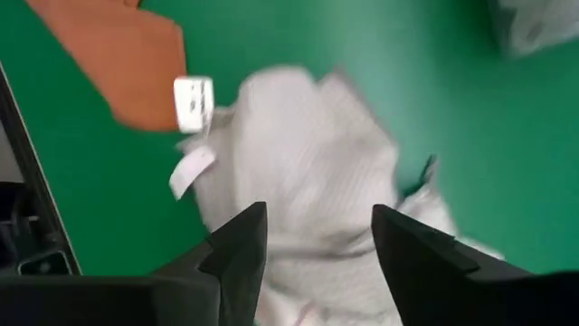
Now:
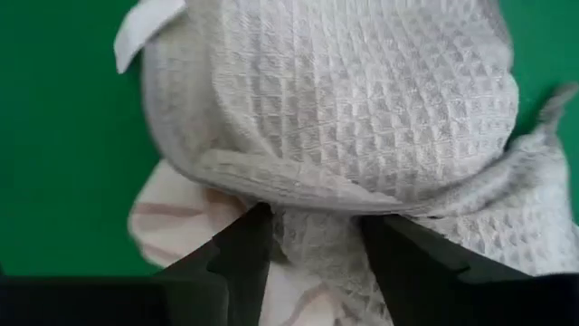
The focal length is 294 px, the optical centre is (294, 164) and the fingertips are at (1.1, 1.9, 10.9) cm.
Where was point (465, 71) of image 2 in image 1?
[365, 172]
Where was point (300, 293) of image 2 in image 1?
[300, 308]
